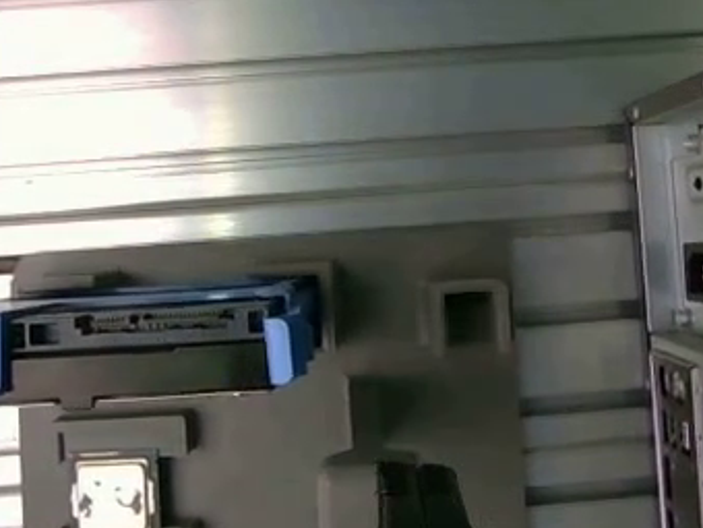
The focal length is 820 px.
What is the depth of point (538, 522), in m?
0.36
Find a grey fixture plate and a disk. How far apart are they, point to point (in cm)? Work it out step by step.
Grey fixture plate: at (418, 394), depth ~ 35.9 cm
Disk: at (77, 340), depth ~ 20.9 cm
Offset in the image plane ~ 11.0 cm
Depth offset = 35.9 - 20.9 = 15.0 cm
Total distance = sqrt(offset in the image plane**2 + depth offset**2) = sqrt(11.0**2 + 15.0**2) = 18.6 cm
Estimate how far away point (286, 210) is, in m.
0.37
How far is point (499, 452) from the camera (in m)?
0.36
